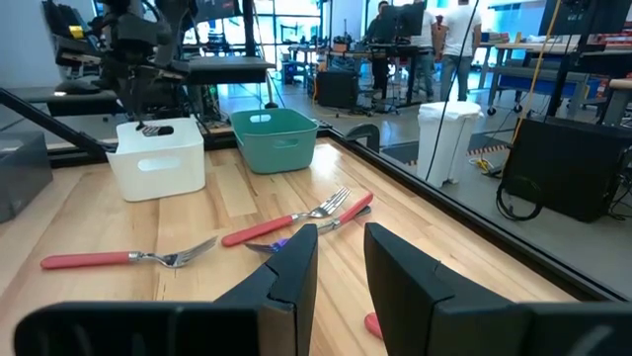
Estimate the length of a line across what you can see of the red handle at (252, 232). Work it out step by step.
Physical size ≈ 9.6 cm
Edges: (222, 243), (292, 219)
Apparent size = √((292 − 222)² + (243 − 219)²) = 74 px
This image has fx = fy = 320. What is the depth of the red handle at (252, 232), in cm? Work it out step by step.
Distance from the camera = focal length × physical size / apparent size = 320 × 9.6 / 74 = 41.5 cm
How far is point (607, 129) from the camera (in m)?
1.915
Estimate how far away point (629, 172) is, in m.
1.944
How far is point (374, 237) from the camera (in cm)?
9.1
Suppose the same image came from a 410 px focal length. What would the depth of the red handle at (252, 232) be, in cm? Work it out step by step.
Distance from the camera = focal length × physical size / apparent size = 410 × 9.6 / 74 = 53.2 cm
